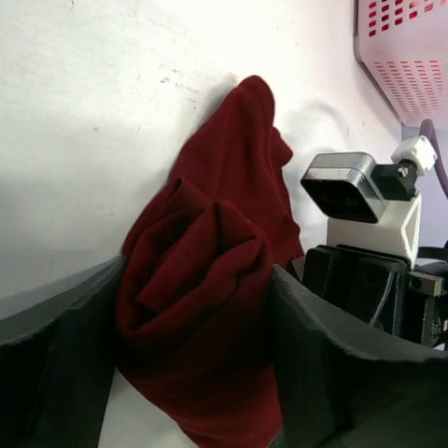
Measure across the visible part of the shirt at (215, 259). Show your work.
Physical span ≈ 6.2 cm
Edge pixels: (122, 248), (271, 267)
Span in pixels = sqrt((271 - 122)^2 + (267 - 248)^2) = 150 px
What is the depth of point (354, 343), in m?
0.07
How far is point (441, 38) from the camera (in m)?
0.34
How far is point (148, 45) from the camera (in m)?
0.17
